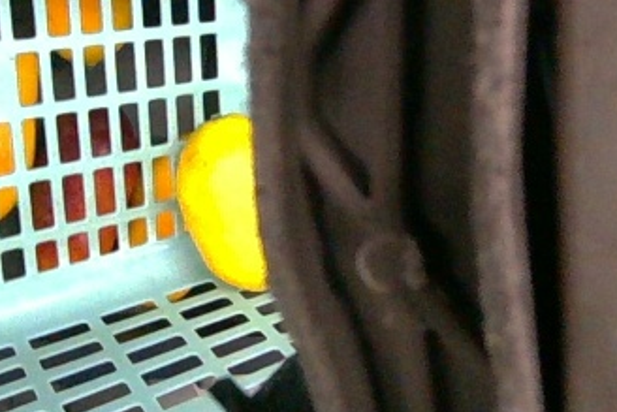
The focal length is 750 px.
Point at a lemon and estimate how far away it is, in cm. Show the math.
Pixel: (217, 200)
Opposite edges: (210, 121), (227, 280)
Span in pixels = sqrt((227 - 210)^2 + (280 - 121)^2) = 160 px
Real span: about 7.3 cm
Depth = focal length * real span / span in pixels = 750 * 7.3 / 160 = 34.2 cm
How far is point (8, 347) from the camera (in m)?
0.307
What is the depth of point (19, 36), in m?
0.304
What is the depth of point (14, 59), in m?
0.301
